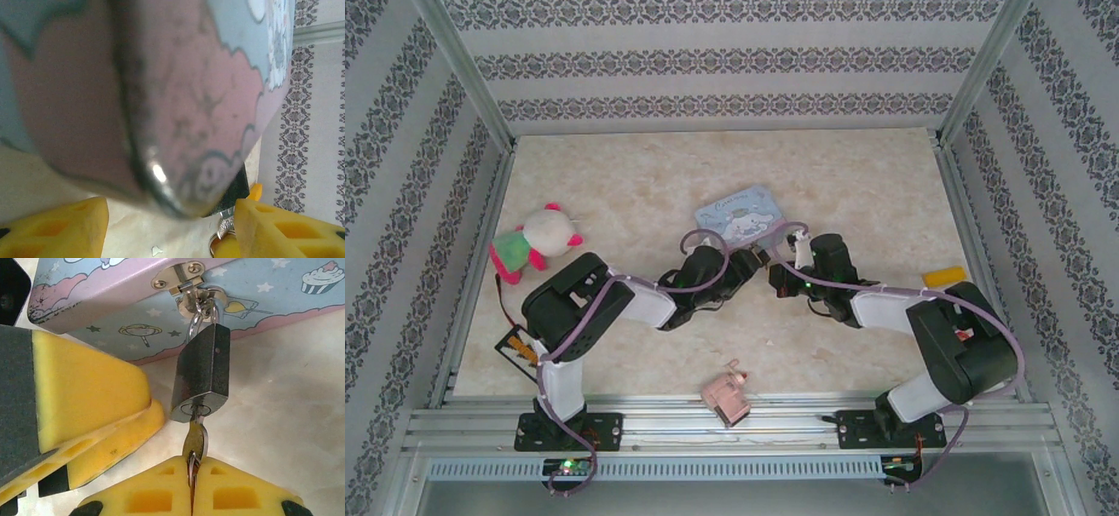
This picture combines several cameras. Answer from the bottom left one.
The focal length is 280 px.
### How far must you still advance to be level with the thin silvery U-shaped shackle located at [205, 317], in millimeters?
45

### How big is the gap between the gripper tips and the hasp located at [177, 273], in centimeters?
7.1

